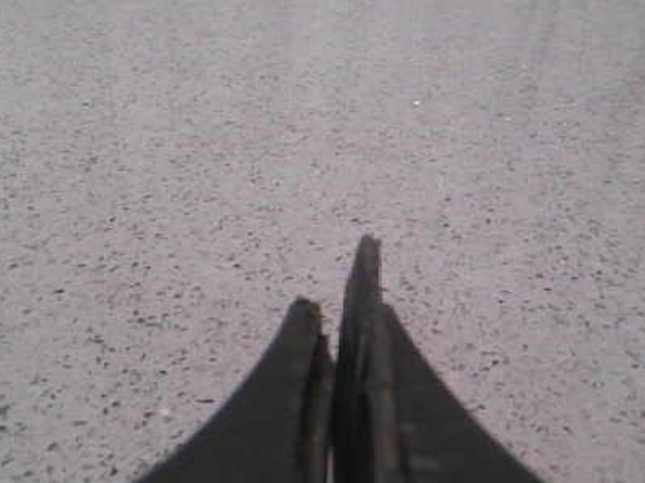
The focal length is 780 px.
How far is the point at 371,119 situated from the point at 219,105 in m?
0.073

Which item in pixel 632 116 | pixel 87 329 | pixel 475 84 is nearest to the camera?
pixel 87 329

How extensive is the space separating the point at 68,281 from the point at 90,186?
0.061m

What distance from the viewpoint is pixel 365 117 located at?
0.370m

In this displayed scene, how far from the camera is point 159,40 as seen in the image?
0.449 meters

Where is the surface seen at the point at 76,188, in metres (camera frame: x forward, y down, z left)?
(0.302, -0.020, 0.093)

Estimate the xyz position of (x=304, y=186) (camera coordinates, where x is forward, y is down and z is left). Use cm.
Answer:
(31.0, -2.2, 0.7)

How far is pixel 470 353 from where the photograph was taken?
230mm

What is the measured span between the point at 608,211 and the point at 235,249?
14.6 cm

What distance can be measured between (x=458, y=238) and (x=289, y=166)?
0.267ft

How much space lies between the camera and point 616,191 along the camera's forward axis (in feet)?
1.046

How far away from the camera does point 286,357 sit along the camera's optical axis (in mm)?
98

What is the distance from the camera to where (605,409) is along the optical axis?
21.4 cm

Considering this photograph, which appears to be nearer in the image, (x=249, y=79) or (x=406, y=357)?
(x=406, y=357)

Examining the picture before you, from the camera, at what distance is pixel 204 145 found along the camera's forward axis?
1.107 ft

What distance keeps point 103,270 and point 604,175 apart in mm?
207

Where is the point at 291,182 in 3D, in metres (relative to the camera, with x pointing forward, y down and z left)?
(0.313, -0.024, 0.012)

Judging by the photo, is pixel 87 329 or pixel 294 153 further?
pixel 294 153

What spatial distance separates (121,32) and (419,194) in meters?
0.241

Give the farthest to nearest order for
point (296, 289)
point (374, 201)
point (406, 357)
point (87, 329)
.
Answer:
point (374, 201), point (296, 289), point (87, 329), point (406, 357)

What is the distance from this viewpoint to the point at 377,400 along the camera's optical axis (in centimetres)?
8.7

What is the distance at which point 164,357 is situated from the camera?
22.4 cm
